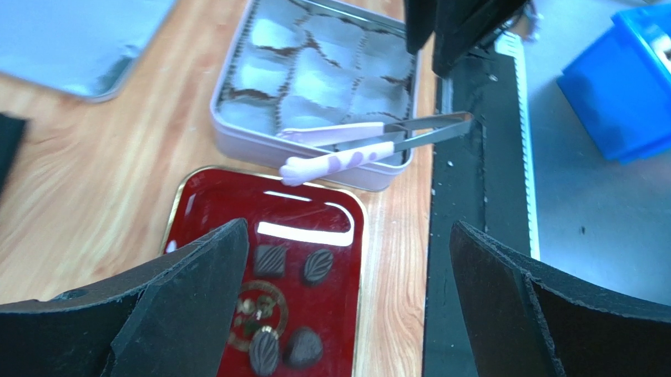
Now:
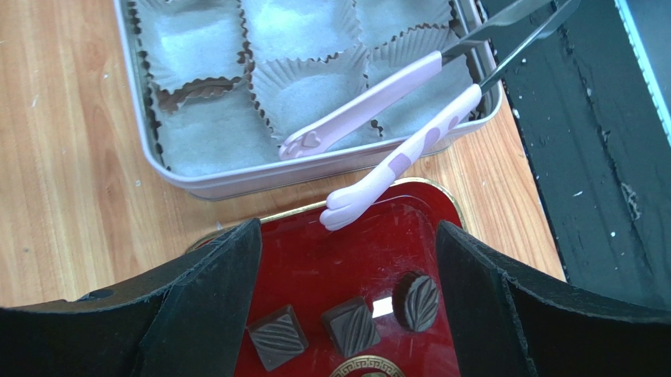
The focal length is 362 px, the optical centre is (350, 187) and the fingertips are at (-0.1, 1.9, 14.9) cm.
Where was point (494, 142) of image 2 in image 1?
[412, 202]
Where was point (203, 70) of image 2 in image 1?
[257, 87]
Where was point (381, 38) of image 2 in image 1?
[363, 112]
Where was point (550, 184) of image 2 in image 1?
[438, 243]
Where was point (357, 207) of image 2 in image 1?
[303, 172]
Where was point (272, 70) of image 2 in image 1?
[294, 101]
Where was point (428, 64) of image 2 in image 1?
[374, 126]
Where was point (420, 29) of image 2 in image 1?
[385, 115]
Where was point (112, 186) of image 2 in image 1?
[179, 124]
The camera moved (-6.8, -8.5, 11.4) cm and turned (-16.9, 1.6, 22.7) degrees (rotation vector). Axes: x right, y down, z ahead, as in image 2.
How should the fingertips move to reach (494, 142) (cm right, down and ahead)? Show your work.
Match in image 1: (412, 202)
Lens distortion: small
Corrected for the turn = (412, 202) rotated by (16.9, -1.6, -22.7) degrees = (384, 72)
Parallax in x = 384 - 494 = -110 px
Pixels from centre = 384 - 350 = 34 px
Depth = (focal length × move right - pixels from centre × move ahead) / parallax = (362 × (-6.8) - 34 × 11.4) / (-110) = (-2461.6 - 387.6) / (-110) = -2849.2 / (-110) = 25.9 cm
Right of the camera = (x - centre x) × depth / focal length = (494 - 350) × 25.9 / 362 = 10.3 cm
Down from the camera = (y - centre y) × depth / focal length = (142 - 187) × 25.9 / 362 = -3.2 cm
Offset = (right, down, depth) - fingertips = (10.3, -3.2, 25.9) - (-0.1, 1.9, 14.9) = (10.4, -5.1, 11.0) cm
Between the fingers? no
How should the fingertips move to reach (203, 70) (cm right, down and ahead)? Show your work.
Match in image 1: (257, 87)
Lens distortion: small
Corrected for the turn = (257, 87) rotated by (16.9, -1.6, -22.7) degrees = (176, 14)
Parallax in y = 14 - 70 = -56 px
Pixels from centre = 14 - 187 = -173 px
Depth = (focal length × move down - pixels from centre × move ahead) / parallax = (362 × (-8.5) - (-173) × 11.4) / (-56) = (-3077 - (-1972.2)) / (-56) = -1104.8 / (-56) = 19.7 cm
Right of the camera = (x - centre x) × depth / focal length = (203 - 350) × 19.7 / 362 = -8.0 cm
Down from the camera = (y - centre y) × depth / focal length = (70 - 187) × 19.7 / 362 = -6.4 cm
Offset = (right, down, depth) - fingertips = (-8.0, -6.4, 19.7) - (-0.1, 1.9, 14.9) = (-7.9, -8.3, 4.8) cm
Between the fingers? no
